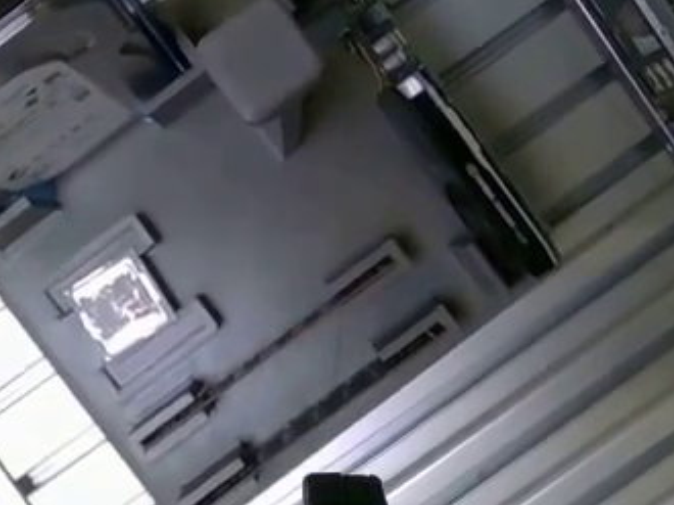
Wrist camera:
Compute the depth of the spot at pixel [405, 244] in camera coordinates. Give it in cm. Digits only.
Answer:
36.7
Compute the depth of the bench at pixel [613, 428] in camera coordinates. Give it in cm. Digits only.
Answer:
38.4
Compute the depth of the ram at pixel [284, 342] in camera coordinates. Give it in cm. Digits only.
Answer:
36.5
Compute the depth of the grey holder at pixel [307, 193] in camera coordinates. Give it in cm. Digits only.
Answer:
36.4
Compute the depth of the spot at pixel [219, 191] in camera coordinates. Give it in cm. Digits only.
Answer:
36.3
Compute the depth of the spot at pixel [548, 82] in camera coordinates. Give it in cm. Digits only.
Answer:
37.8
